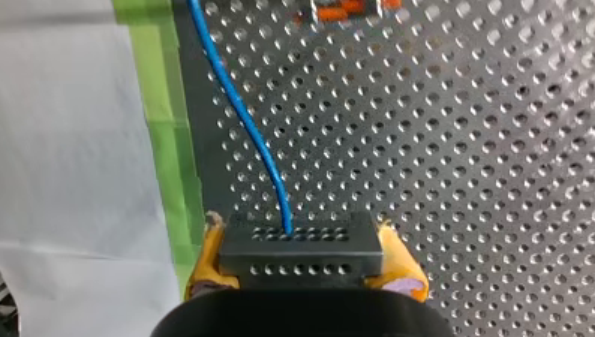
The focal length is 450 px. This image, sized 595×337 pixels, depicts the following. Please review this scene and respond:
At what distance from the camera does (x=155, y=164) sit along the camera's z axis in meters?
0.413

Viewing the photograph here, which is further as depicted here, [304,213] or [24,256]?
[24,256]

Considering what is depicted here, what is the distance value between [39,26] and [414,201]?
34.9 cm

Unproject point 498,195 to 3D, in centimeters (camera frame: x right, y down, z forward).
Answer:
(15.7, 2.1, 35.6)

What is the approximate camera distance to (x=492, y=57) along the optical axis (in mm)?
317

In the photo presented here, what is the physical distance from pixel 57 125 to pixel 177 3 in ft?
0.587

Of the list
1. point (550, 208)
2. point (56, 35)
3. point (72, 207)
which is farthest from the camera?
point (72, 207)

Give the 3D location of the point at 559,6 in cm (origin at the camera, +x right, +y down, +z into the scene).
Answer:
(16.9, -10.4, 29.7)

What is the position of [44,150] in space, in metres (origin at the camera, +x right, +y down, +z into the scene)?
(-0.251, -0.018, 0.448)

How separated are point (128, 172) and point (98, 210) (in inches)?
2.60

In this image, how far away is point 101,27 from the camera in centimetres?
37.2

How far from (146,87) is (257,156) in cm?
11.0

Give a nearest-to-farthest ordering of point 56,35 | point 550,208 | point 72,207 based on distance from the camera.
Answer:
1. point 550,208
2. point 56,35
3. point 72,207

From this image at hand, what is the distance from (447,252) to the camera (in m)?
0.385

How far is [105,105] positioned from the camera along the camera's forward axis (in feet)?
1.326

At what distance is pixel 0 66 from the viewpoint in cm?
41.5

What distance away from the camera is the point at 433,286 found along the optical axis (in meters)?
0.402

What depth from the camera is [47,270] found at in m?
0.529

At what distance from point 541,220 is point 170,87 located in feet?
1.044

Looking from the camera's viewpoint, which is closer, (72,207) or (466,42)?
(466,42)

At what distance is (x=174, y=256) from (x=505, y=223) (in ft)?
1.009

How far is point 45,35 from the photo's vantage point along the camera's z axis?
38.8cm

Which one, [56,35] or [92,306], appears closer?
[56,35]
